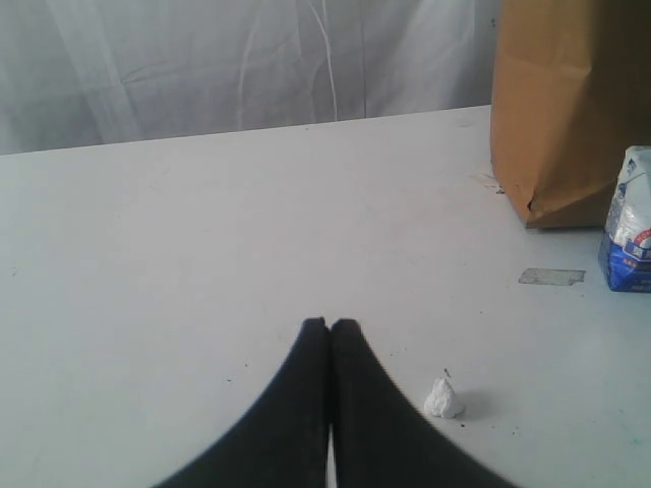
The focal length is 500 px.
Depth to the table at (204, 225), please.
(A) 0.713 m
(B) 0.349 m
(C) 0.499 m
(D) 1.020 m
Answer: C
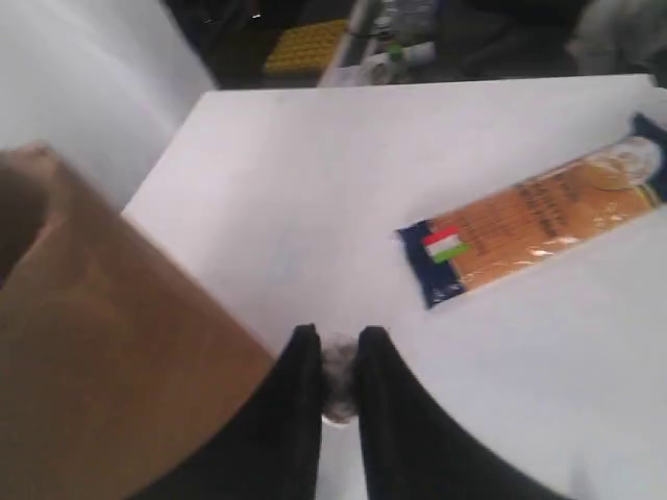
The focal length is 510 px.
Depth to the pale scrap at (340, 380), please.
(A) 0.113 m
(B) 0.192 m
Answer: A
